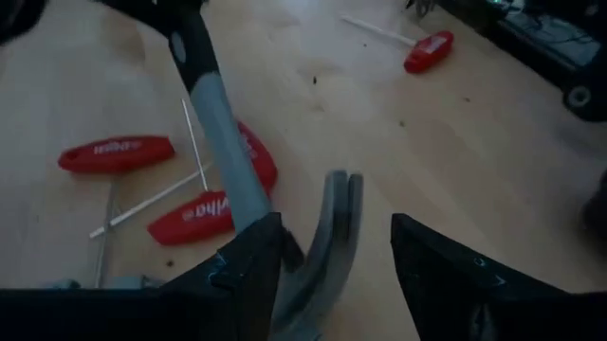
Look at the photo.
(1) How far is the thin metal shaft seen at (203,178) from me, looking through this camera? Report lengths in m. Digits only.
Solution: 0.222
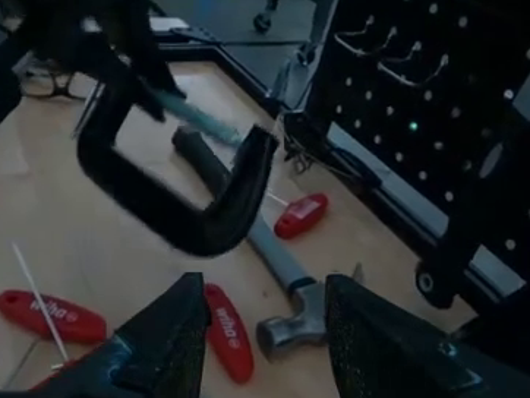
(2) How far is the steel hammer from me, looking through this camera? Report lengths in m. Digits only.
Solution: 0.320
